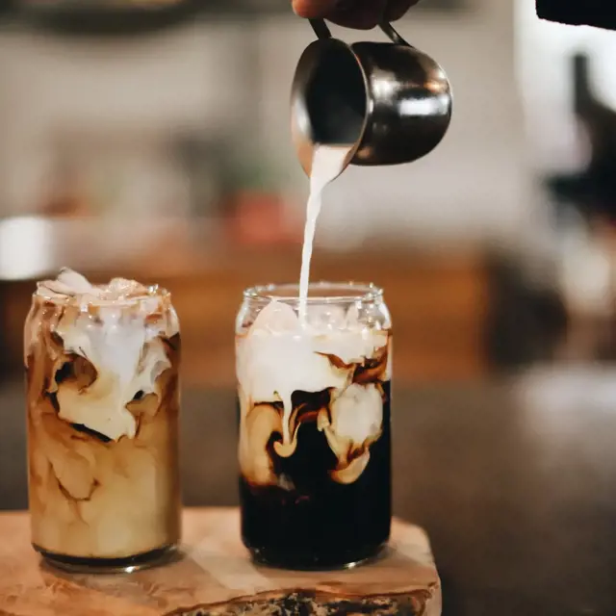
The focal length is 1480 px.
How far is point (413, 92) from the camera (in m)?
0.74
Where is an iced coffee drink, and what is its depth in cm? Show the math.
Location: (103, 423)
Edge pixels: (97, 287), (106, 567)
Span in the image = √((106 - 97)² + (567 - 287)²) = 280 px
Real span ≈ 13.2 cm
Depth = focal length × real span / span in the image = 1480 × 13.2 / 280 = 69.8 cm
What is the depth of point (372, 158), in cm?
74.2
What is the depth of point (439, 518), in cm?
76.9
